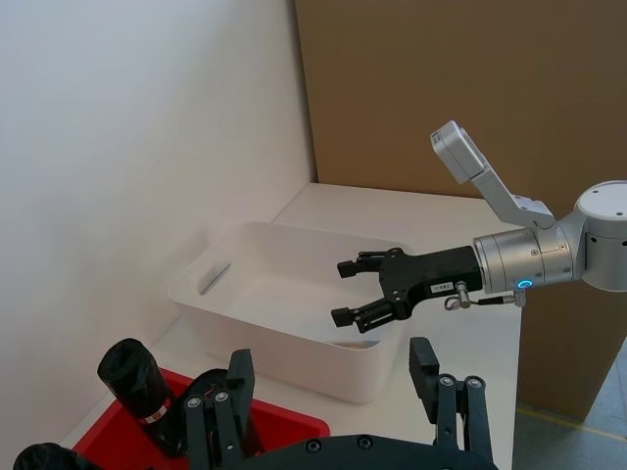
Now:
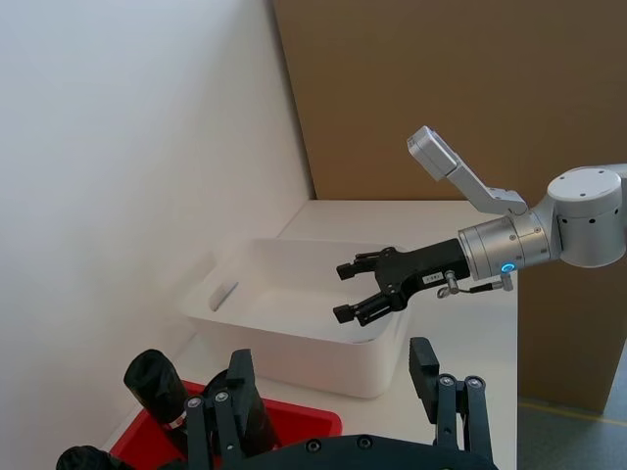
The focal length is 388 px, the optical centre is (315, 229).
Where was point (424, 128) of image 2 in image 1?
[451, 124]
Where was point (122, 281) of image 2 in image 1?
[106, 257]
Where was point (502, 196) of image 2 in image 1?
[528, 206]
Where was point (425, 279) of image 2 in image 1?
[434, 288]
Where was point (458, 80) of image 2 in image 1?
[481, 70]
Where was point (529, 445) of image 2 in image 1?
hidden
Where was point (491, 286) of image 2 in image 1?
[502, 300]
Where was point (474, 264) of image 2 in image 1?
[489, 277]
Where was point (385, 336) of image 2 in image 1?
[383, 343]
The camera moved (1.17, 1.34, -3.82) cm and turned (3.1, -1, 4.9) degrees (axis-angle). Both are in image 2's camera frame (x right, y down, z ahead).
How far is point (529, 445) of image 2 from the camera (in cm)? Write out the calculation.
Same point in image 1: hidden, so can't triangulate
Depth ≈ 96.7 cm
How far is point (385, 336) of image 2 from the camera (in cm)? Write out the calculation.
Same point in image 1: (383, 343)
Lens distortion: small
With the camera's turn undone = (383, 343) rotated by (-3.1, 1, -4.9) degrees = (402, 360)
Parallax in y = 360 - 336 = 24 px
Pixels from centre = 360 - 229 = 131 px
Depth = (focal length · move down - pixels from centre · move ahead) / parallax = (388 · 1.34 - 131 · (-3.82)) / 24 = (519.92 - (-500.42)) / 24 = 1020.34 / 24 = 42.5 cm
